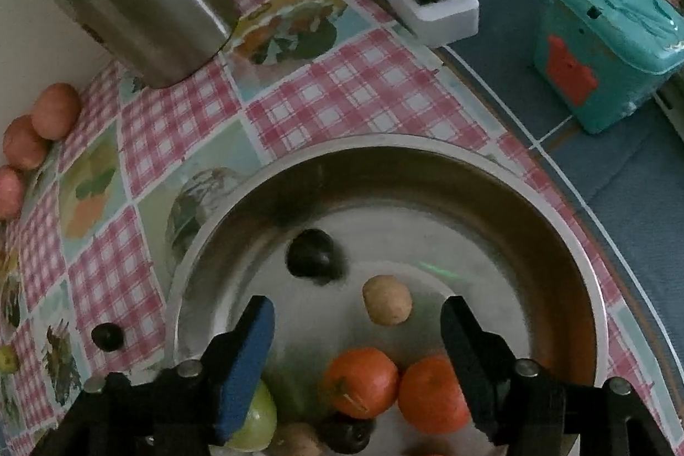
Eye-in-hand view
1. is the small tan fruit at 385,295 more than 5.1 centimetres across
No
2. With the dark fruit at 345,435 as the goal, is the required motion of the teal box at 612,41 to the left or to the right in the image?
left
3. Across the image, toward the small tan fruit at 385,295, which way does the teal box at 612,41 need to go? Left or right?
left
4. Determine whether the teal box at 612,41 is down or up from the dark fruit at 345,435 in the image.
up
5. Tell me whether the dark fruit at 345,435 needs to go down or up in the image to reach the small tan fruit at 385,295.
up
